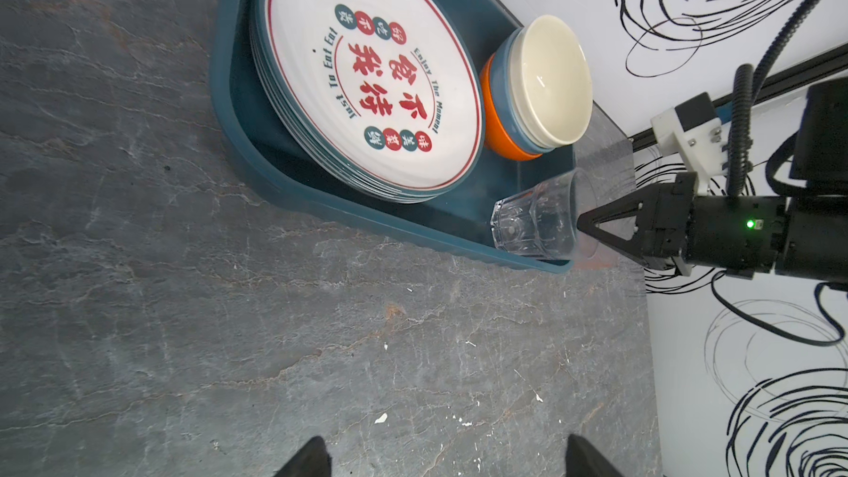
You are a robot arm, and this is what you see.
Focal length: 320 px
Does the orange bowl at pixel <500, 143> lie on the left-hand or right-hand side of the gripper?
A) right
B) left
A) right
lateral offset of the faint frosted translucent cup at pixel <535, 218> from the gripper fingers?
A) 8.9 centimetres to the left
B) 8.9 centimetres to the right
B) 8.9 centimetres to the right
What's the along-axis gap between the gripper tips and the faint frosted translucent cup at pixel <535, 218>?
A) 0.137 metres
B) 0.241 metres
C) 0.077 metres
B) 0.241 metres
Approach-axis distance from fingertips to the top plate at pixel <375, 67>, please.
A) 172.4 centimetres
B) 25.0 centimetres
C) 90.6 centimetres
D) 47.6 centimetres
B) 25.0 centimetres
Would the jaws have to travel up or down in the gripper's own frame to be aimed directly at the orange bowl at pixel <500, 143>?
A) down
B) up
B) up
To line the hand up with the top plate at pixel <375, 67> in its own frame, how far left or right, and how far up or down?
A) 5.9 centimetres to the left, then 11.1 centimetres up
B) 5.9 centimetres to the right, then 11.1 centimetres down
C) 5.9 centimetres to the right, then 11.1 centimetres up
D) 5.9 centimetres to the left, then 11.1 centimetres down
A) 5.9 centimetres to the left, then 11.1 centimetres up
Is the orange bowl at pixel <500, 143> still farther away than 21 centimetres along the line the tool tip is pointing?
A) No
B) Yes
B) Yes
